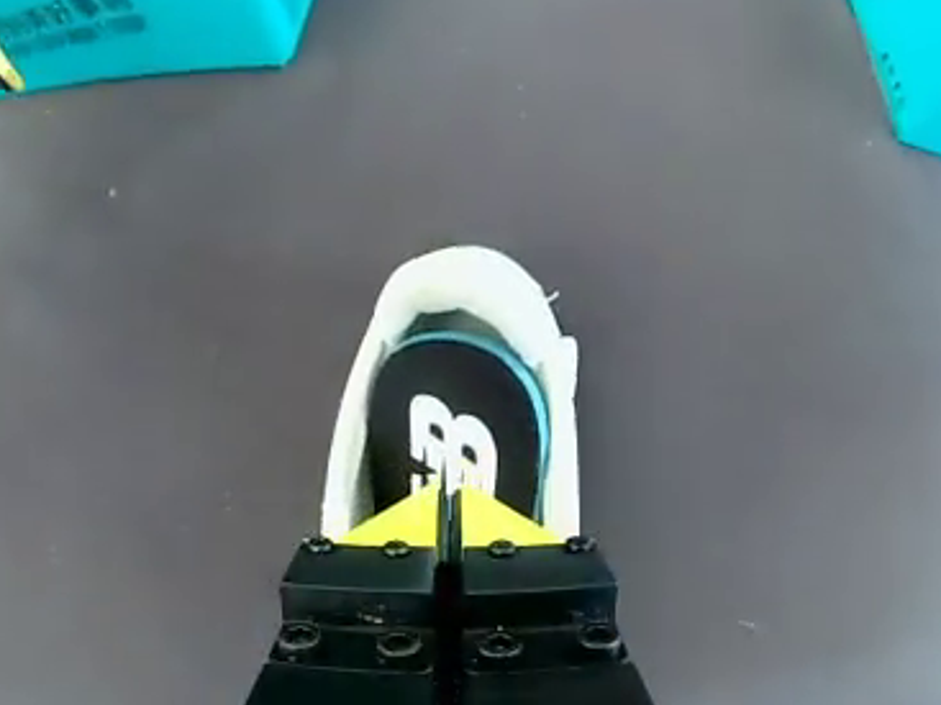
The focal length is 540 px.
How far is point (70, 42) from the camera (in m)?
0.260
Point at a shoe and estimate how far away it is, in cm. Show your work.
Location: (457, 401)
Edges: (344, 392), (573, 392)
Size in pixels = 573 - 344 = 229 px
True size ≈ 6.9 cm
Distance = focal length * true size / size in pixels = 540 * 6.9 / 229 = 16.3 cm
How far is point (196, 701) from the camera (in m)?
0.208
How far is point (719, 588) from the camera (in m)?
0.215
